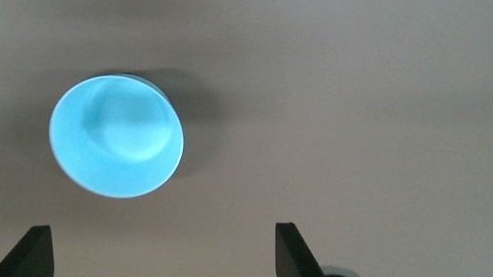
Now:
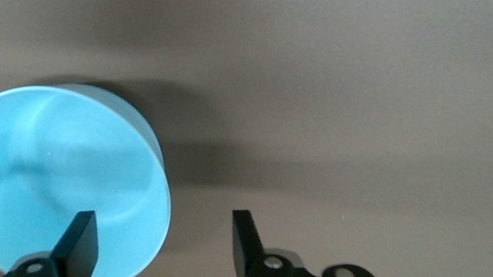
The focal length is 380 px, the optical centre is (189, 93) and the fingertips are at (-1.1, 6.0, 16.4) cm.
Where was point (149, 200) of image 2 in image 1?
[169, 142]
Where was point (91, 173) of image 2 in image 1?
[132, 127]
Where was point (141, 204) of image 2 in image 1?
[163, 144]
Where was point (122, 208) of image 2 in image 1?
[152, 149]
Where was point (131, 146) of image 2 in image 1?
[156, 107]
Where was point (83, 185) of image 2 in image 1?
[127, 136]
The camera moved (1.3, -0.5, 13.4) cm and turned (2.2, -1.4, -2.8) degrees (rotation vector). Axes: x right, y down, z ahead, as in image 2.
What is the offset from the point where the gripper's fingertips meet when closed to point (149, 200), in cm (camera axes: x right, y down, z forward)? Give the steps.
In image 1: (169, 142)
Lens distortion: small
With the camera's turn undone = (169, 142) rotated by (-2.2, 1.4, 2.8) degrees = (175, 156)
Shift in y = 156 - 200 = -44 px
Pixels from centre = 156 - 93 = 63 px
Depth = (focal length · move down - pixels from centre · move ahead) / shift = (380 · (-0.5) - 63 · 13.4) / (-44) = (-190 - 844.2) / (-44) = -1034.2 / (-44) = 23.5 cm
Right of the camera = (x - centre x) · depth / focal length = (149 - 189) · 23.5 / 380 = -2.5 cm
Down from the camera = (y - centre y) · depth / focal length = (200 - 93) · 23.5 / 380 = 6.6 cm
From the fingertips = (right, down, depth) - fingertips = (-2.5, 6.6, 23.5) - (-1.1, 6.0, 16.4) = (-1.4, 0.6, 7.1) cm
Between the fingers? no
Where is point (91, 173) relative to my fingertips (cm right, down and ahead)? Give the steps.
In image 1: (132, 127)
Lens distortion: small
With the camera's turn undone = (132, 127) rotated by (-2.2, 1.4, 2.8) degrees = (139, 139)
Shift in x = 139 - 91 = 48 px
Pixels from centre = 139 - 189 = -50 px
Depth = (focal length · move right - pixels from centre · move ahead) / shift = (380 · 1.3 - (-50) · 13.4) / 48 = (494 - (-670)) / 48 = 1164 / 48 = 24.2 cm
Right of the camera = (x - centre x) · depth / focal length = (91 - 189) · 24.2 / 380 = -6.2 cm
Down from the camera = (y - centre y) · depth / focal length = (173 - 93) · 24.2 / 380 = 5.1 cm
From the fingertips = (right, down, depth) - fingertips = (-6.2, 5.1, 24.2) - (-1.1, 6.0, 16.4) = (-5.1, -0.9, 7.8) cm
Between the fingers? no
